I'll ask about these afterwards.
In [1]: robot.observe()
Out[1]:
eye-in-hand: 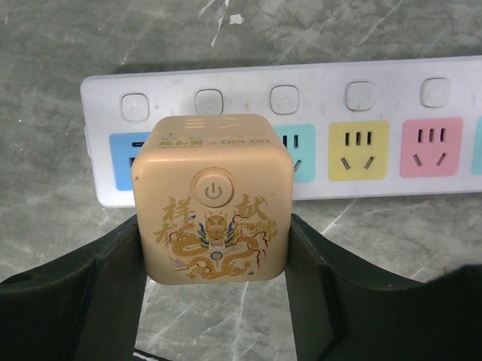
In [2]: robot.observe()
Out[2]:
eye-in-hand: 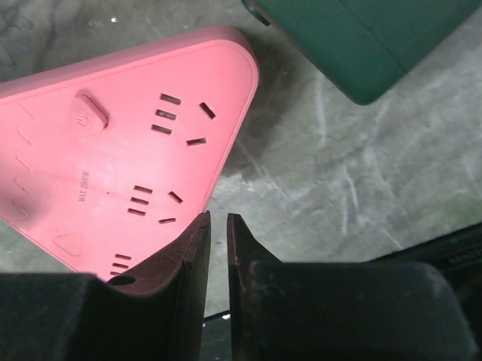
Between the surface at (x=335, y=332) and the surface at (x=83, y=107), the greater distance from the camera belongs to the surface at (x=83, y=107).
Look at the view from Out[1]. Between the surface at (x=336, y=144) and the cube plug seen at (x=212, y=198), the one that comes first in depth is the cube plug seen at (x=212, y=198).
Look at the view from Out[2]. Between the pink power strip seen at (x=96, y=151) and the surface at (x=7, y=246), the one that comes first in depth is the pink power strip seen at (x=96, y=151).
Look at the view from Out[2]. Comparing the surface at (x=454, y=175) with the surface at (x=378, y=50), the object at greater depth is the surface at (x=454, y=175).
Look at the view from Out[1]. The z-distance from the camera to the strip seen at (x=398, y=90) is 18.2 cm.
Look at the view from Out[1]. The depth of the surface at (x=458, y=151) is 19.0 cm.
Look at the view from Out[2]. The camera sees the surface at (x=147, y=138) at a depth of 12.4 cm.
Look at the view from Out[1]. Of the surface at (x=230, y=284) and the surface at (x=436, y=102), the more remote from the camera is the surface at (x=230, y=284).
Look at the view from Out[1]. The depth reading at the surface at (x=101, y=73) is 20.5 cm.
